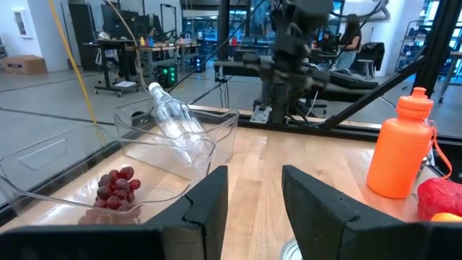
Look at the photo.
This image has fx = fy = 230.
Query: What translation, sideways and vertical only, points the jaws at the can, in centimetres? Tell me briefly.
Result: Move the gripper 5.9 cm to the right and 16.5 cm down.
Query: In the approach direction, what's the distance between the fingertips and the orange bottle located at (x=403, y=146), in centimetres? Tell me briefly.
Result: 25.9 cm more.
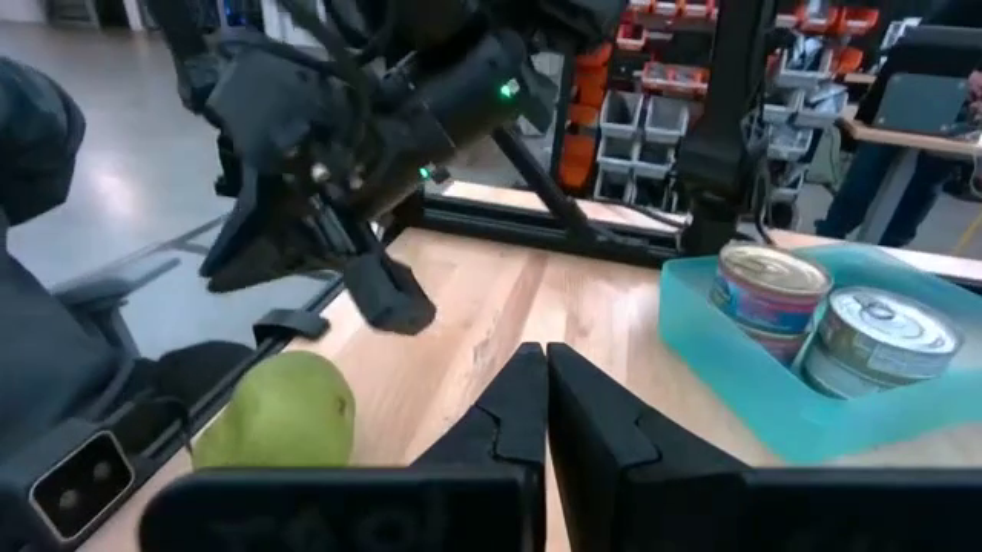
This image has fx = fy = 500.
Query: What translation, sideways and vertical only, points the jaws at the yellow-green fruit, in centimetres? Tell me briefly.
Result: Move the gripper 12.2 cm to the left and 10.9 cm down.
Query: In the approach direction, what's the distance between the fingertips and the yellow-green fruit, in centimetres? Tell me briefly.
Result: 12.4 cm more.
